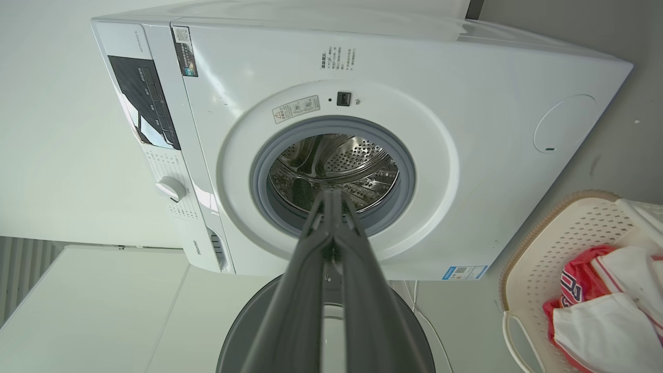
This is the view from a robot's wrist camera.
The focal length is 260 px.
Question: The spot at (402, 261) and the spot at (160, 354): which of them is farther from the lens?
Answer: The spot at (160, 354).

Question: Range to the spot at (135, 155)? Answer in mm. Roughly is fine.
Answer: Around 1295 millimeters.

Question: Is the spot at (521, 204) less than 900 millimeters out from the lens?
Answer: Yes.

